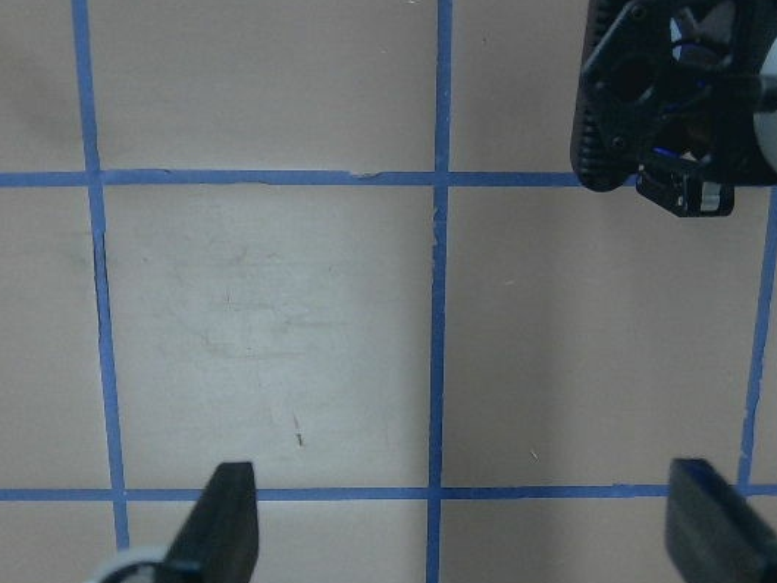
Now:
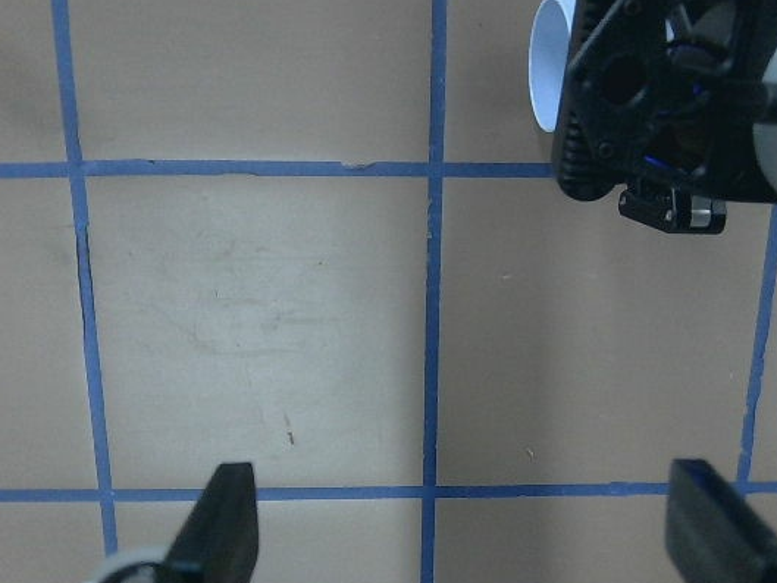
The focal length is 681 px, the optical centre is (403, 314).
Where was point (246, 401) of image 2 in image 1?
[256, 403]
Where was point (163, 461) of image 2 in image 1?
[175, 462]
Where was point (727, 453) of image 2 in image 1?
[728, 455]
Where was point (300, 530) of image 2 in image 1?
[308, 531]
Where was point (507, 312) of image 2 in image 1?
[511, 316]
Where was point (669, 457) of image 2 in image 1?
[669, 458]
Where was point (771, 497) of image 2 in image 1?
[772, 499]
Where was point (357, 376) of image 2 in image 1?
[365, 379]
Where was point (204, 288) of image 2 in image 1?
[217, 293]
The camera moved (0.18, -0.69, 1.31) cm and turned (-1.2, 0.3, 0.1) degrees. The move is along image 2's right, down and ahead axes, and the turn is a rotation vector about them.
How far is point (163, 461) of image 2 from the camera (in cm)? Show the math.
In image 1: (175, 462)
Lens distortion: small
Corrected for the turn = (175, 462) rotated by (1.2, -0.3, -0.1) degrees = (172, 448)
Shift in y = 448 - 461 = -13 px
Pixels from centre = 448 - 314 = 134 px
Depth = (focal length * move down - pixels from centre * move ahead) / shift = (681 * (-0.69) - 134 * 1.31) / (-13) = (-469.89 - 175.54) / (-13) = -645.43 / (-13) = 49.6 cm
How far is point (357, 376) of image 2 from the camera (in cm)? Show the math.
In image 1: (365, 379)
Lens distortion: small
Corrected for the turn = (365, 379) rotated by (1.2, -0.3, -0.1) degrees = (362, 365)
Shift in y = 365 - 376 = -11 px
Pixels from centre = 365 - 314 = 51 px
Depth = (focal length * move down - pixels from centre * move ahead) / shift = (681 * (-0.69) - 51 * 1.31) / (-11) = (-469.89 - 66.81) / (-11) = -536.7 / (-11) = 48.8 cm
